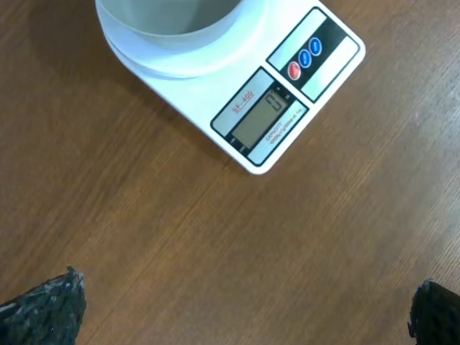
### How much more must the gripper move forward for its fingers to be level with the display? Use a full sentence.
The along-axis distance from the fingertips to the display works out to 21.7 cm.

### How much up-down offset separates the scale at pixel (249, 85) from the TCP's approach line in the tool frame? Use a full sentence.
Seen from the wrist camera, the scale sits off the gripper axis vertically, at 0.9 cm up.

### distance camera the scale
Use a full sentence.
Along the camera's viewing axis, the scale is 29.5 cm out.

